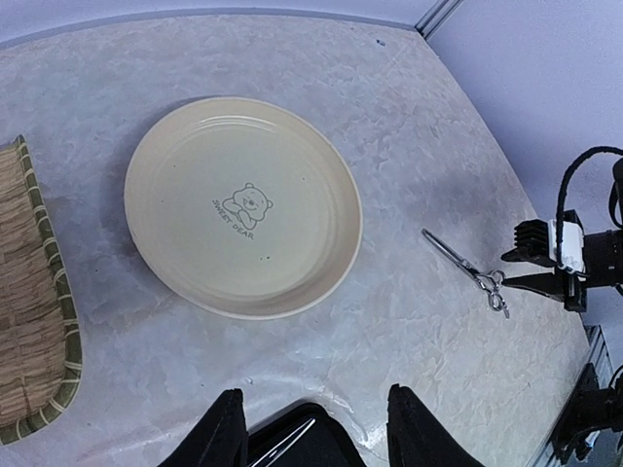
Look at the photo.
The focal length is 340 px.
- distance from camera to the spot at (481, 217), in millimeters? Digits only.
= 433
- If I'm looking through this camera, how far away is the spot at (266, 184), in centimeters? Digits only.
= 30.2
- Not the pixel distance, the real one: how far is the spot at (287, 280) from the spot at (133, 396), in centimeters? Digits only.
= 15.0
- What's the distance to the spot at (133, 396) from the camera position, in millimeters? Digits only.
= 199
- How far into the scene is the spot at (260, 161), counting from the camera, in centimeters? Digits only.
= 30.6
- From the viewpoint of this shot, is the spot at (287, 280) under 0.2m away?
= Nope
